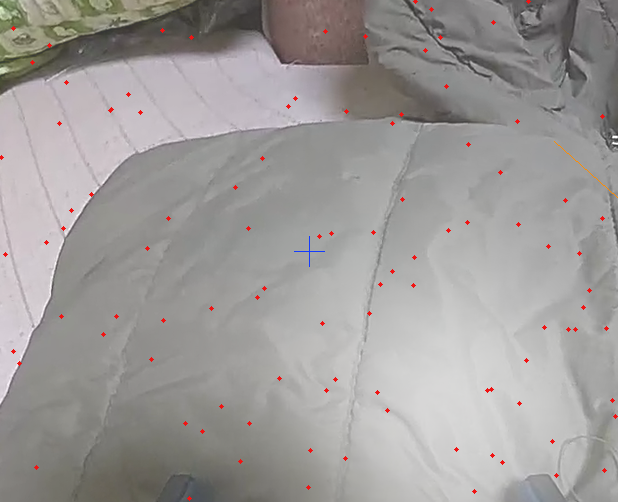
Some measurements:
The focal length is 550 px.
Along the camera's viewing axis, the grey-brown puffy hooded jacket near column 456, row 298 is 13.0 centimeters out.
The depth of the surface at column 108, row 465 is 12.2 centimeters.
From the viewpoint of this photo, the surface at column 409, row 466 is 10.2 centimeters away.
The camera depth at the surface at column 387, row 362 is 11.8 centimeters.
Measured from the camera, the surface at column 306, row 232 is 15.8 centimeters away.
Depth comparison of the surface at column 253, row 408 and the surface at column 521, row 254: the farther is the surface at column 521, row 254.
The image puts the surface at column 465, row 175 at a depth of 16.8 centimeters.
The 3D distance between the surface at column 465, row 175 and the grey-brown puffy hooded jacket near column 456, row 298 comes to 5.4 centimeters.
